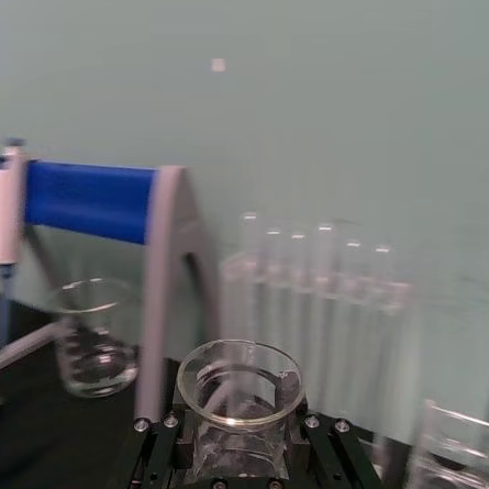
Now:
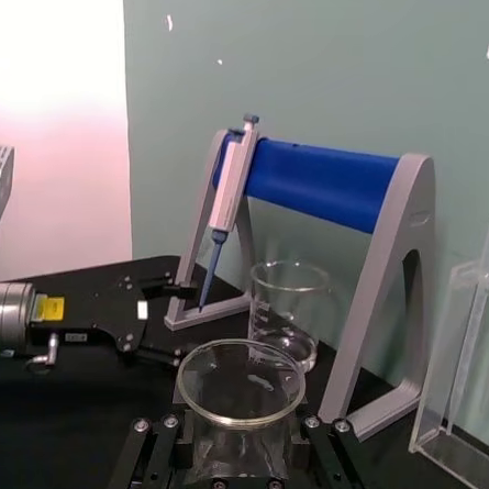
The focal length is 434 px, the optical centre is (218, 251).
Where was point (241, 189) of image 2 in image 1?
[19, 217]
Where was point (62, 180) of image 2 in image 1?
out of view
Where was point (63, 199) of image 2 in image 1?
out of view
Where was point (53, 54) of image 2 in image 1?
out of view
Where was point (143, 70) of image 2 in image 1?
out of view
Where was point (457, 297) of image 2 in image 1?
[231, 287]
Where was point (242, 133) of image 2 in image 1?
[6, 159]
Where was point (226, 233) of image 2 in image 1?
[13, 265]
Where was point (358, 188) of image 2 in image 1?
[128, 202]
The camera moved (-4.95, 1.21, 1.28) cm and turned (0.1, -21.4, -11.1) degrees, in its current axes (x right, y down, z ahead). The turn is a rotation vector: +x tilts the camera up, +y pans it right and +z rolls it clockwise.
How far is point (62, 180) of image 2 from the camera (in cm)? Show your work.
In image 1: out of view, so can't triangulate
Depth by eye ≈ 103.6 cm
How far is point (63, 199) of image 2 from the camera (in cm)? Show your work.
In image 1: out of view, so can't triangulate
Depth by eye ≈ 105.3 cm
